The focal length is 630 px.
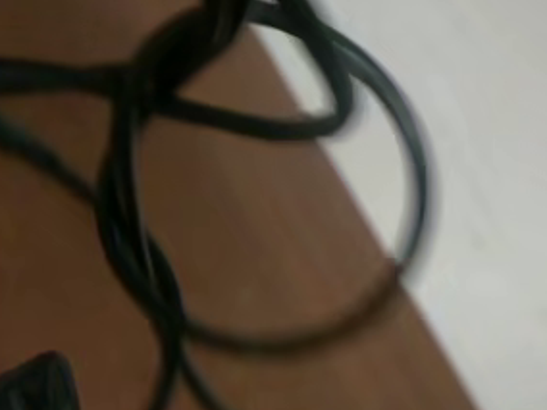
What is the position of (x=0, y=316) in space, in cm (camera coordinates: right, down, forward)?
(-15.3, 6.3, 39.7)

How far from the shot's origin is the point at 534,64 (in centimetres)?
50.7

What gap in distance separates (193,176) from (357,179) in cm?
19.0

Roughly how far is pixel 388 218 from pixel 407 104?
12.0cm

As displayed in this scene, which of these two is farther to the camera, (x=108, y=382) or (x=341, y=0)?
(x=341, y=0)

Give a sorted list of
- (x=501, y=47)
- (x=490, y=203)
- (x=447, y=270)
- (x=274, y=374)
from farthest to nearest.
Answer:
1. (x=447, y=270)
2. (x=490, y=203)
3. (x=501, y=47)
4. (x=274, y=374)

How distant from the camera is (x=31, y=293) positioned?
414 mm

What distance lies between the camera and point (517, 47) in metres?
0.514

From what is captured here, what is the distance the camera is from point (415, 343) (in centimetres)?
60.5

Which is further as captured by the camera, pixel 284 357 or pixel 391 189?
pixel 391 189

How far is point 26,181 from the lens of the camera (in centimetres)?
44.8

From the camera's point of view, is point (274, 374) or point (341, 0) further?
point (341, 0)

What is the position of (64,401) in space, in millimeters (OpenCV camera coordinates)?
(-30, 29, 101)

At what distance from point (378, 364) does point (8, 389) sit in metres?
0.502

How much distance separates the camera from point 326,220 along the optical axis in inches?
24.12

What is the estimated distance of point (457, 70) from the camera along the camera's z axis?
0.554m

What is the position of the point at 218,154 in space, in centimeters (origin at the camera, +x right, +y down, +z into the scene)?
(-4.5, -4.5, 56.8)

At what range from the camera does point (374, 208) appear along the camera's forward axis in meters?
0.646

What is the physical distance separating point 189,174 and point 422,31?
0.822ft

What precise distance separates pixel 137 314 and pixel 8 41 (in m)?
0.225

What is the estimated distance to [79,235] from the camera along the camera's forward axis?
0.451m

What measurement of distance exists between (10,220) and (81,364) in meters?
0.102

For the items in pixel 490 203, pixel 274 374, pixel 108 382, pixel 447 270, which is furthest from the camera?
pixel 447 270
